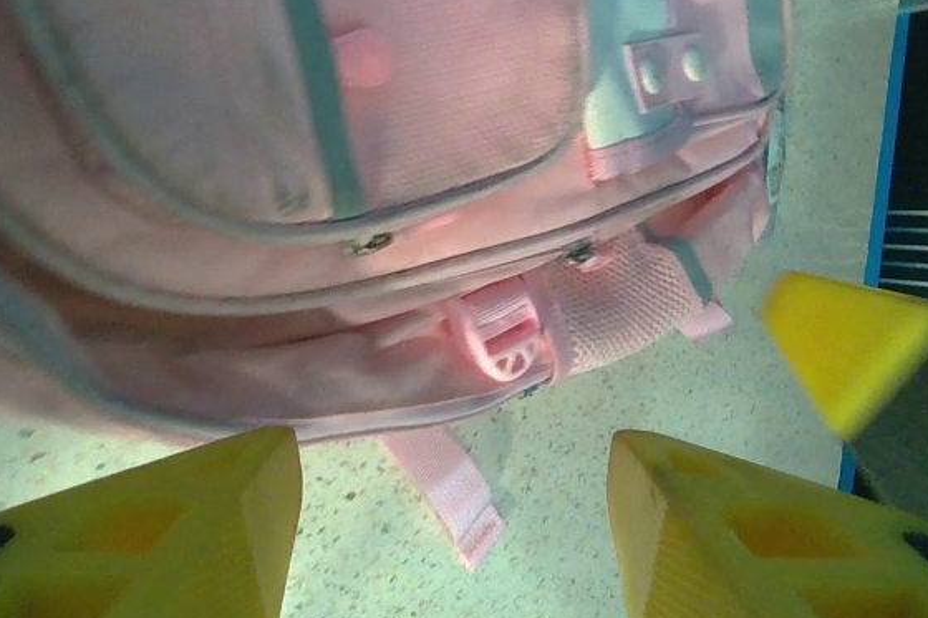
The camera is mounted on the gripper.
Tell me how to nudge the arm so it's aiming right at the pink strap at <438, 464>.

Left: 6 mm, down: 139 mm

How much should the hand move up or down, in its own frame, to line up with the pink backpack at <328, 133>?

Up: 25 mm

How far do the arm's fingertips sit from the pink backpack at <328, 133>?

Approximately 82 mm

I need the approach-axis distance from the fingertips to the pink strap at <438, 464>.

Approximately 129 mm

